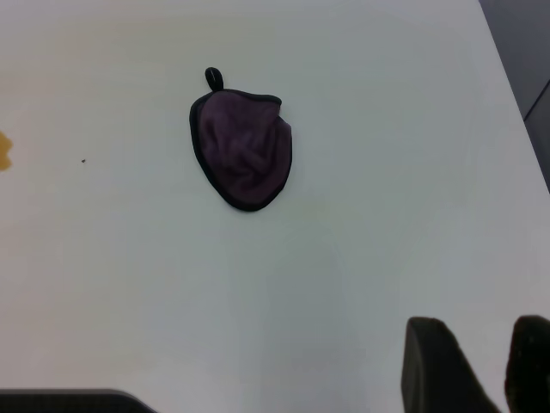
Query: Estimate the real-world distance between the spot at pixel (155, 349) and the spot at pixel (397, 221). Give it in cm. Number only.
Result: 28.0
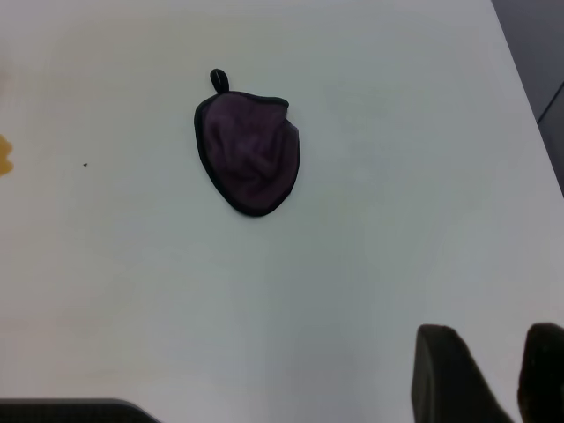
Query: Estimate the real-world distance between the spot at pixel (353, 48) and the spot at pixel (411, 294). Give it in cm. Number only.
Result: 34.0
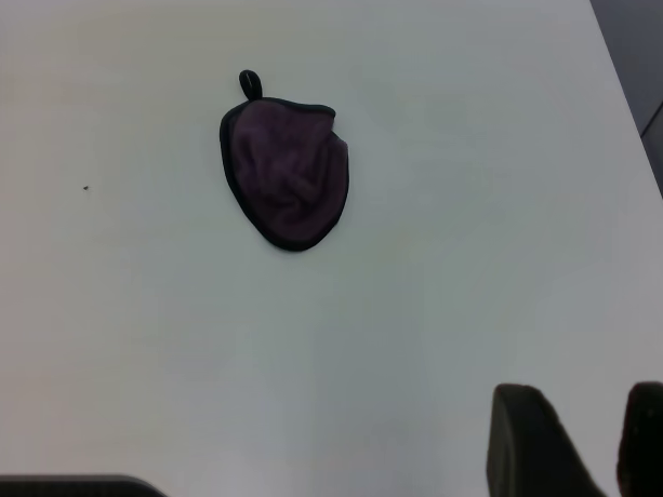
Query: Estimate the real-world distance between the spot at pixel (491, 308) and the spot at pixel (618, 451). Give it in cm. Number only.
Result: 13.8
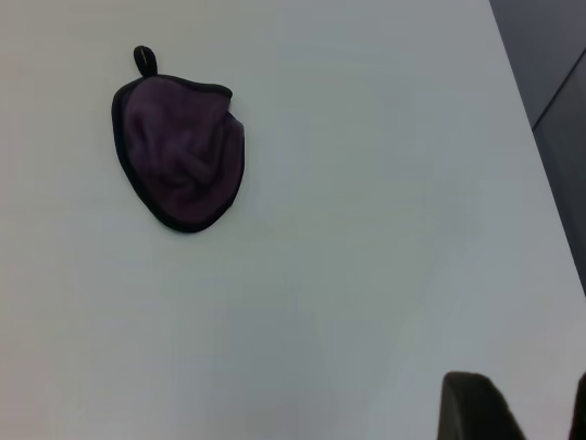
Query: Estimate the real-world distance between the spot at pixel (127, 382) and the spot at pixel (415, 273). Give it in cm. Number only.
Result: 25.2
